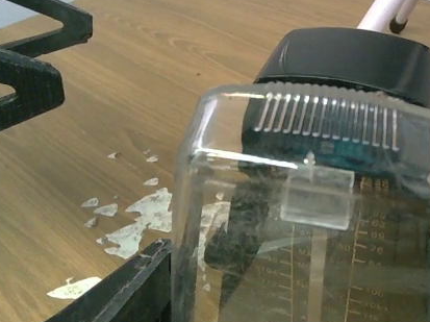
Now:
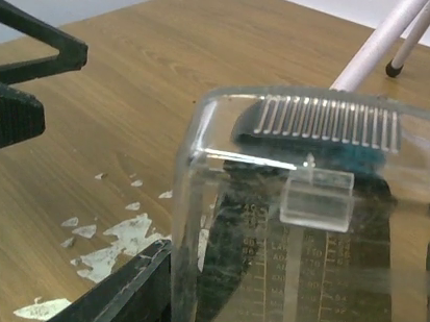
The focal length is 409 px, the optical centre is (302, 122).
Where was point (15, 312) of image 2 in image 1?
[48, 293]
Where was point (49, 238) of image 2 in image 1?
[71, 219]
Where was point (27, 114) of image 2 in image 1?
[45, 82]
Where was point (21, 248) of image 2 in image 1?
[44, 232]
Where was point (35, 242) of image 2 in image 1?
[58, 224]
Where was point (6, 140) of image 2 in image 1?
[26, 112]
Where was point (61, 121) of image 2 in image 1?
[65, 104]
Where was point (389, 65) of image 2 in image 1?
[393, 20]
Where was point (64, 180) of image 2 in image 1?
[77, 162]
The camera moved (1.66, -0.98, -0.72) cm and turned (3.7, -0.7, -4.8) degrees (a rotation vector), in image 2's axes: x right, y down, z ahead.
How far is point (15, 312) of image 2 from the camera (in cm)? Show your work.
Same point in image 1: (48, 293)
Lens distortion: too large to triangulate
Estimated depth ≈ 25.7 cm
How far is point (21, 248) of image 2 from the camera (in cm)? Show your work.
Same point in image 1: (44, 232)
Lens distortion: too large to triangulate
Estimated depth ≈ 29.5 cm
